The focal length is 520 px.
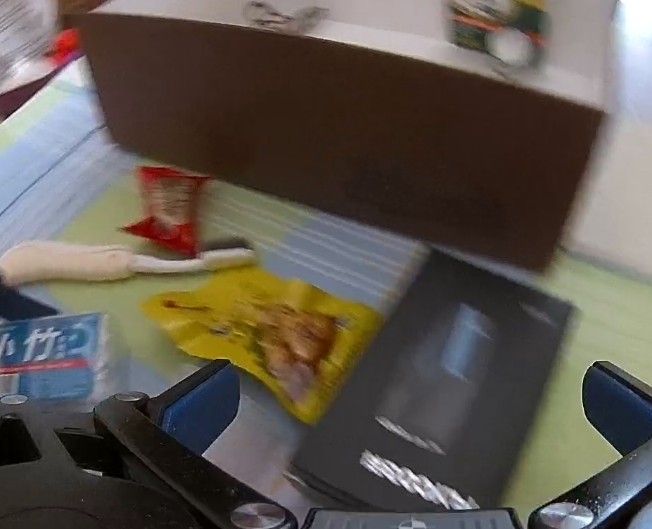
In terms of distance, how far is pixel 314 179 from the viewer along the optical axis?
12.35 inches

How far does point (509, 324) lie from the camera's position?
0.717 feet

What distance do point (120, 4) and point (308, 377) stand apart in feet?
0.985

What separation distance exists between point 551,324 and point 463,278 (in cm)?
4.6

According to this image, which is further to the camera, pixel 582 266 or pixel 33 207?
pixel 33 207

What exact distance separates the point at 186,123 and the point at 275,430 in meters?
0.200

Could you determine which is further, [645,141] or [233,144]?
[645,141]

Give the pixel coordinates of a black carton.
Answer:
[454,379]

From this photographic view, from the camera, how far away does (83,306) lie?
0.962 ft

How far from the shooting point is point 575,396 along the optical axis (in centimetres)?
23.7

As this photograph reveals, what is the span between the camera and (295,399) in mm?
235

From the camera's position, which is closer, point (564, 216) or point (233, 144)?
point (564, 216)

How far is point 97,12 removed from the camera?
0.286 m

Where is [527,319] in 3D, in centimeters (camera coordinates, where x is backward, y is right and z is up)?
(-21.9, 8.8, -2.5)

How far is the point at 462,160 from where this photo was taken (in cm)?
25.2

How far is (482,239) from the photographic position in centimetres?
28.8

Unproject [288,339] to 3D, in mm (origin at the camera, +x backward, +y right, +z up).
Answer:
(-253, -19, -36)

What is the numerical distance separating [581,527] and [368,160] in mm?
245
